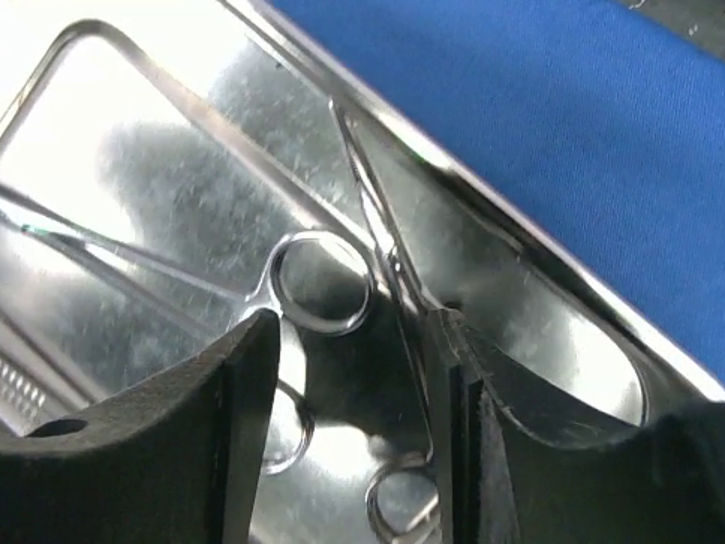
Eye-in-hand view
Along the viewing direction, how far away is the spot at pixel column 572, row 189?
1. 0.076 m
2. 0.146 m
2. 0.146 m
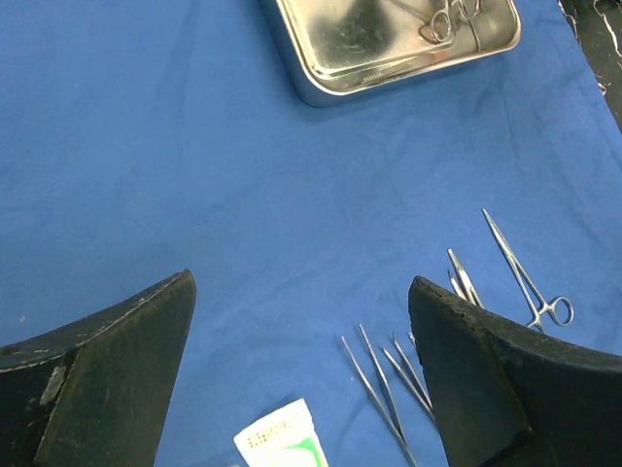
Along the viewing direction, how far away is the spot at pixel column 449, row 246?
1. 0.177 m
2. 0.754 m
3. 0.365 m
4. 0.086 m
3. 0.365 m
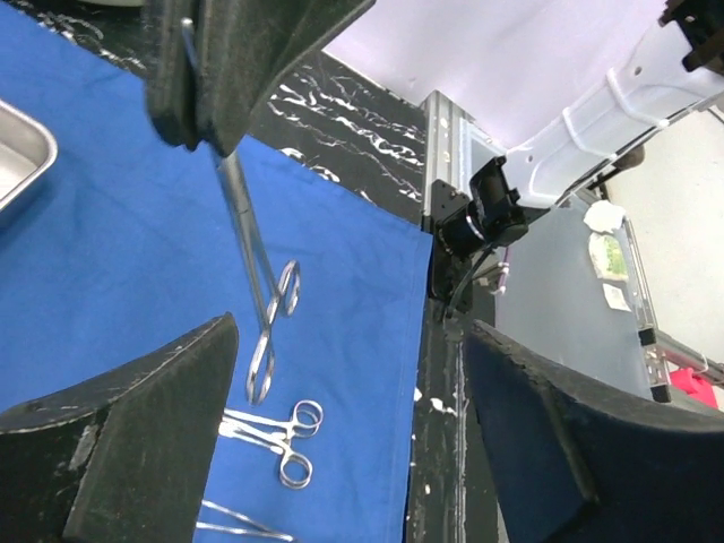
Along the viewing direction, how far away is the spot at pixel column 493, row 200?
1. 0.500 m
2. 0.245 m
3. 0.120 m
1. 0.500 m
